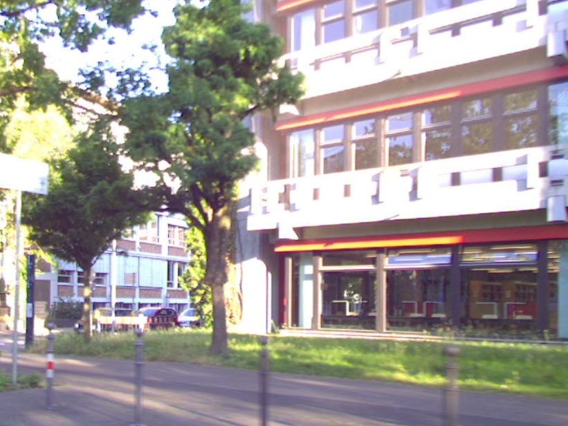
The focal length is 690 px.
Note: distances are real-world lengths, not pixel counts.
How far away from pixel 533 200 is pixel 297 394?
38.0 feet

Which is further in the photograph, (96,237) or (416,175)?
(416,175)

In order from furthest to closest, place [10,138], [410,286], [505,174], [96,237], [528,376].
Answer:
1. [410,286]
2. [505,174]
3. [96,237]
4. [10,138]
5. [528,376]

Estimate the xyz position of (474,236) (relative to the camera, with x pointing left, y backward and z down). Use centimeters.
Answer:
(-540, -2087, 72)

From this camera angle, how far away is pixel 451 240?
21243 mm

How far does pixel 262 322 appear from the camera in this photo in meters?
25.4

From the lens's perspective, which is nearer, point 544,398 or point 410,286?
point 544,398

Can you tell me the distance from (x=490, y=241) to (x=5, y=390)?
1493cm

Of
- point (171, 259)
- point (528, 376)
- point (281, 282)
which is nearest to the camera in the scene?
point (528, 376)

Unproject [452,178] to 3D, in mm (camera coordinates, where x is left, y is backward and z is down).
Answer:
(-4958, -21846, -954)

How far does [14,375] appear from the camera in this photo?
1110 cm

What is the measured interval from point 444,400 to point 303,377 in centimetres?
327

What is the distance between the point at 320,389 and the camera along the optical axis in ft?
35.3

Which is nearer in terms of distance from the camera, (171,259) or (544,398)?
(544,398)

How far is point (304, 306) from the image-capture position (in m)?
24.6

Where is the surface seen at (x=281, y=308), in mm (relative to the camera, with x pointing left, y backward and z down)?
(130, -26580, 3576)

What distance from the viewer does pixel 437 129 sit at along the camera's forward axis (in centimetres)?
2219

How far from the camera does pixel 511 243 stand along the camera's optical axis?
20.7 metres

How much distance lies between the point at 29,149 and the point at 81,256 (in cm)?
348

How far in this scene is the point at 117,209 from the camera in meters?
15.7

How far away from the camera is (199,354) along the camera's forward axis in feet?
48.6

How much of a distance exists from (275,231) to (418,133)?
628 cm

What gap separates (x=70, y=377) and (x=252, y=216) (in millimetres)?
13350
